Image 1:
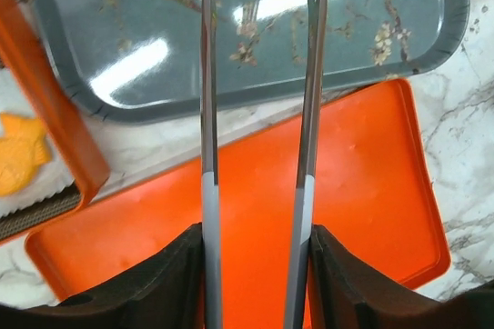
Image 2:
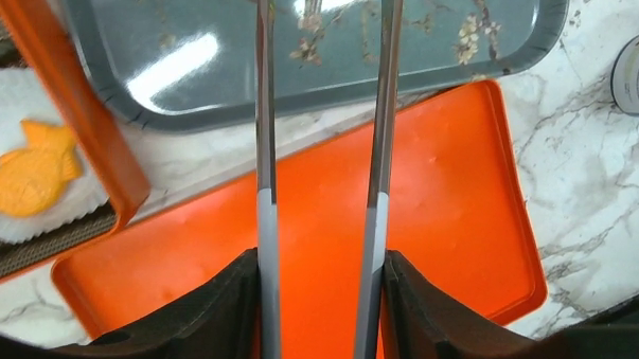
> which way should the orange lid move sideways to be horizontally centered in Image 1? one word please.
left
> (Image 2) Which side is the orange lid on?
right
